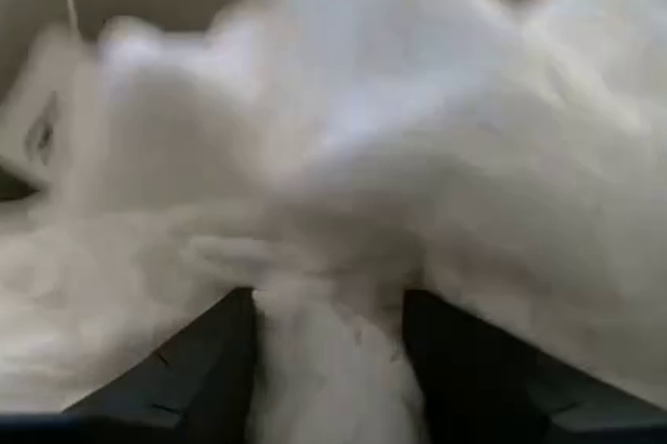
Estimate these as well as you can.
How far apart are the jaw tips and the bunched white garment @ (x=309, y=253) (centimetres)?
1.9

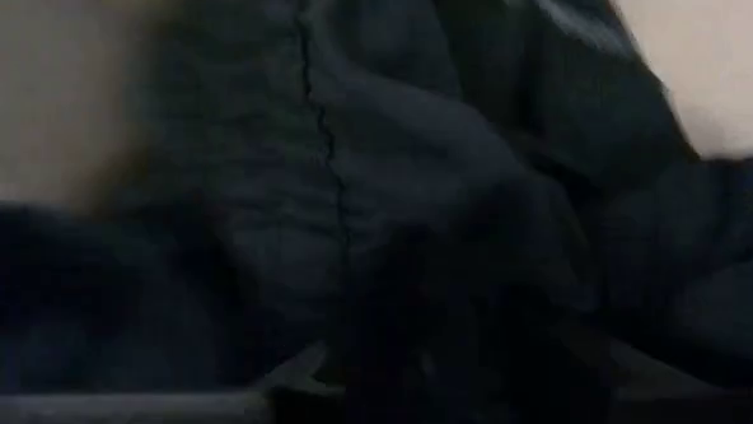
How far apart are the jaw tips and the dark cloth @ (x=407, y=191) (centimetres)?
4.3

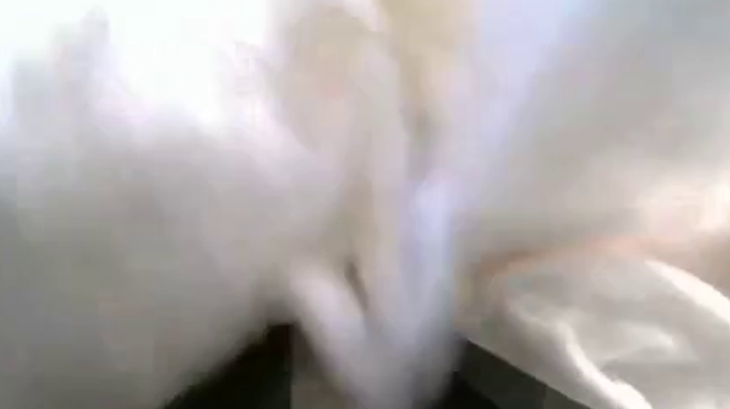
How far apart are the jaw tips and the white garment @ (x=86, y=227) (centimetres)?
5.4

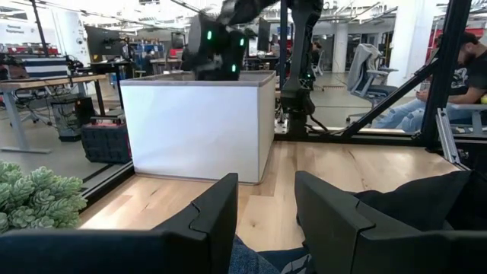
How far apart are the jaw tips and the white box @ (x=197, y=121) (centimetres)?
39.2

